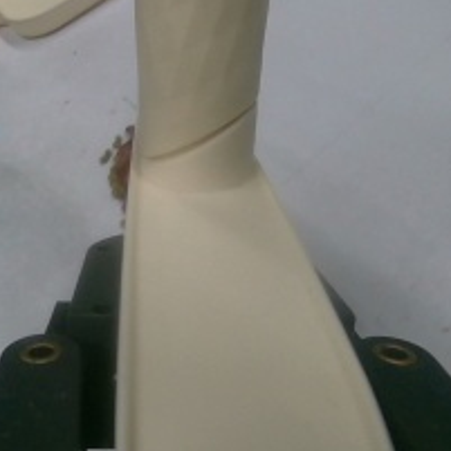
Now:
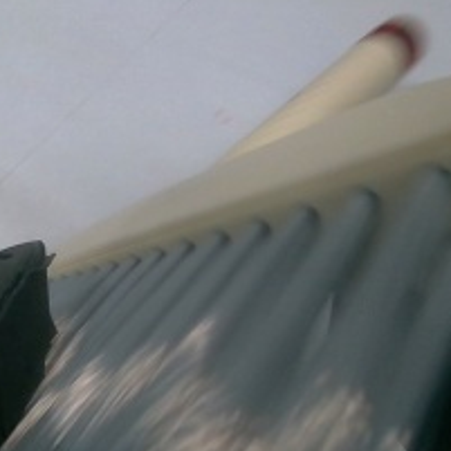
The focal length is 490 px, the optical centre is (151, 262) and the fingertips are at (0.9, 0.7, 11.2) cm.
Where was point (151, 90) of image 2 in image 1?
[450, 87]
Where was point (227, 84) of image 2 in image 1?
out of view
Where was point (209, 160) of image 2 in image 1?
out of view
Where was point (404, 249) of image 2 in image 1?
out of view
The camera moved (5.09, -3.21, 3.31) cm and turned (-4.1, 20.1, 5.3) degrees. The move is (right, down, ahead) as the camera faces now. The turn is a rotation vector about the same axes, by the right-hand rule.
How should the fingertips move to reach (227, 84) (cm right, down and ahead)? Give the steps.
In image 1: out of view, so can't triangulate
Estimated depth ~ 24.6 cm
Right of the camera = (x - centre x) * depth / focal length = (227 - 151) * 24.6 / 490 = 3.8 cm
Down from the camera = (y - centre y) * depth / focal length = (84 - 262) * 24.6 / 490 = -8.9 cm
From the fingertips = (right, down, depth) - fingertips = (3.8, -8.9, 24.6) - (0.9, 0.7, 11.2) = (2.9, -9.6, 13.4) cm
Between the fingers? no
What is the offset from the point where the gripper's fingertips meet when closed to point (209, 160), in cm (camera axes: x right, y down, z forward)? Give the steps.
In image 1: out of view, so can't triangulate
Estimated depth ~ 22.3 cm
Right of the camera = (x - centre x) * depth / focal length = (209 - 151) * 22.3 / 490 = 2.6 cm
Down from the camera = (y - centre y) * depth / focal length = (160 - 262) * 22.3 / 490 = -4.6 cm
From the fingertips = (right, down, depth) - fingertips = (2.6, -4.6, 22.3) - (0.9, 0.7, 11.2) = (1.7, -5.3, 11.1) cm
Between the fingers? no
